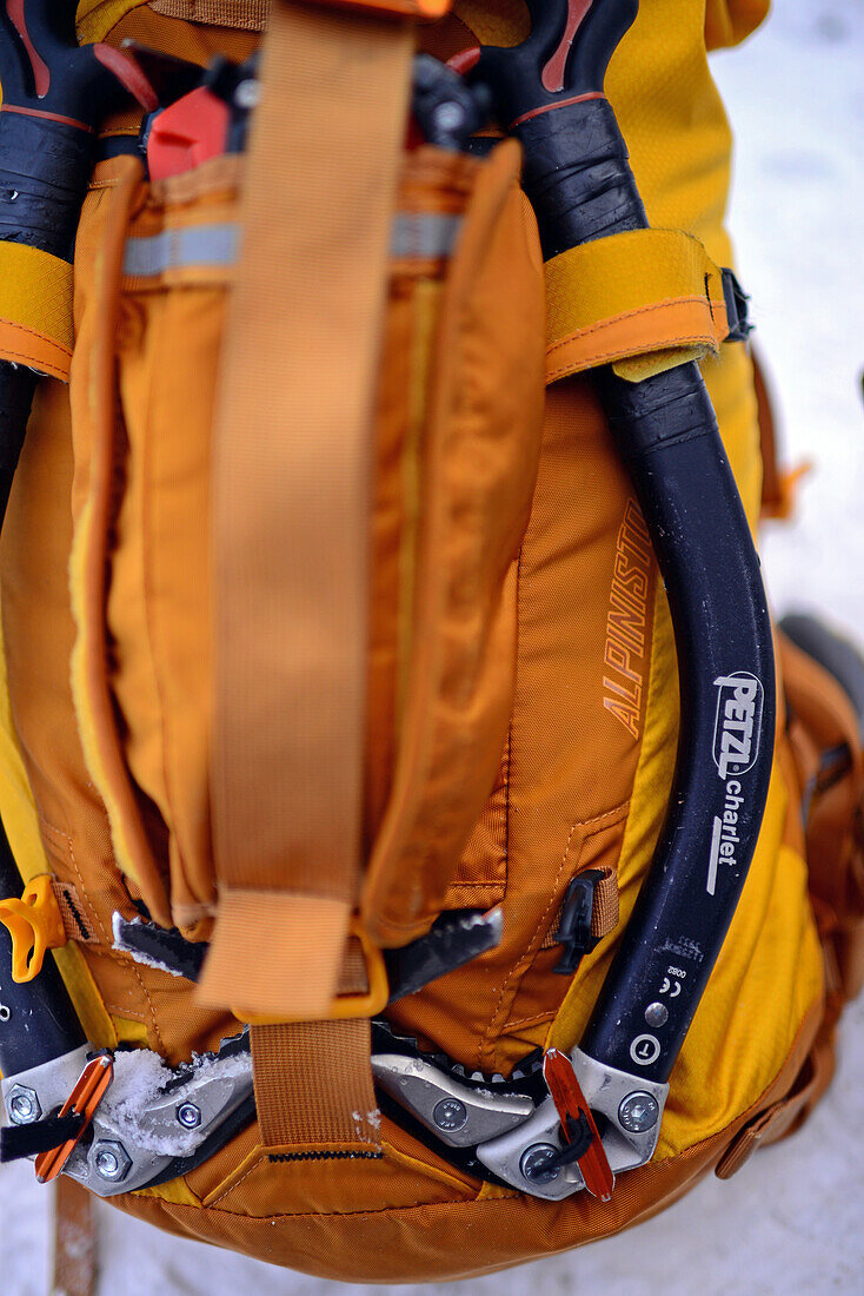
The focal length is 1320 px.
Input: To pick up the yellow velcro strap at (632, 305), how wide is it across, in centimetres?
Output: 4.3 centimetres.
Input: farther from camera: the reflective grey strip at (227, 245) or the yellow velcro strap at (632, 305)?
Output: The yellow velcro strap.
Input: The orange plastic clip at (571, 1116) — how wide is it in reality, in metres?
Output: 0.011 metres.
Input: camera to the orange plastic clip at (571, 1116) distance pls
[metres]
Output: 0.417 metres.
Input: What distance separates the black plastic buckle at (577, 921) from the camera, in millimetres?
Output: 415 millimetres.
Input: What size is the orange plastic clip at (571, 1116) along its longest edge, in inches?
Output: 2.0 inches.
